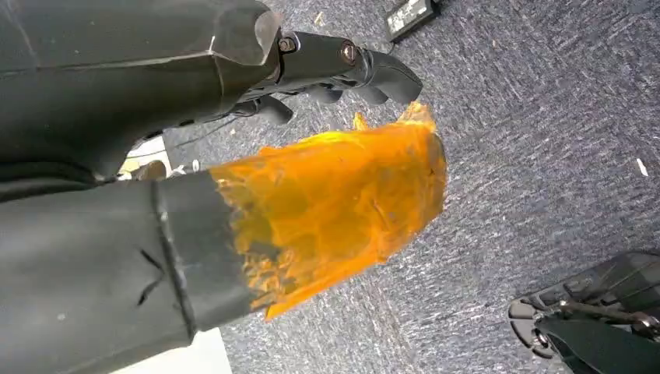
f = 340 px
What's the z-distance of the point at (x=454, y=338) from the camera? about 24.8 inches
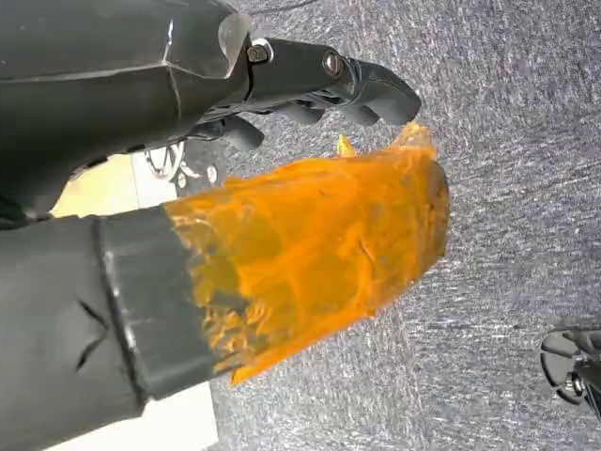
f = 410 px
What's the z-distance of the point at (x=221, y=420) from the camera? about 46.5 inches
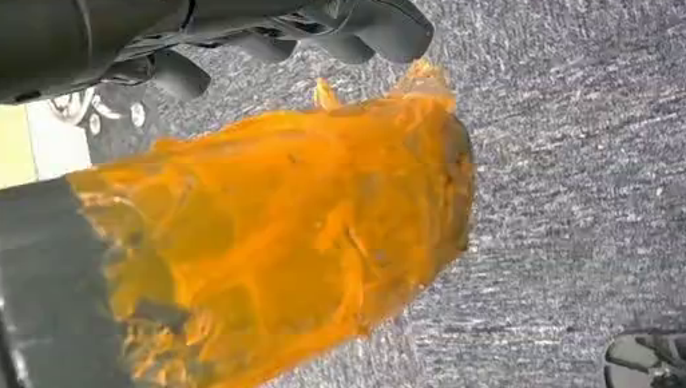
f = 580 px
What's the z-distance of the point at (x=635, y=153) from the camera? about 21.8 inches
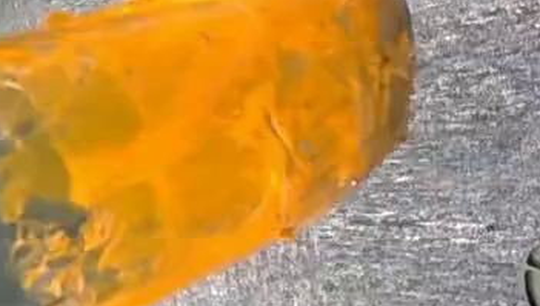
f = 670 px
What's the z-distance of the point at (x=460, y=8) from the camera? about 24.1 inches
